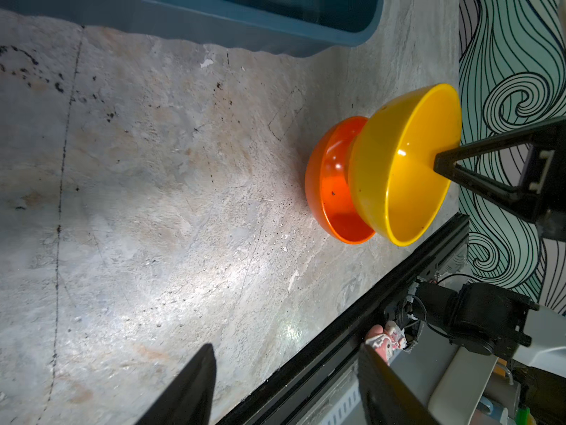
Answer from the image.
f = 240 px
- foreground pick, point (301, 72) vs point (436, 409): point (301, 72)
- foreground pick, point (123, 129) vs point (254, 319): point (123, 129)
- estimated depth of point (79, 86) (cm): 14.7
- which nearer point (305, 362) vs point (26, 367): point (26, 367)
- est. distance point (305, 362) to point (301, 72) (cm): 30.4
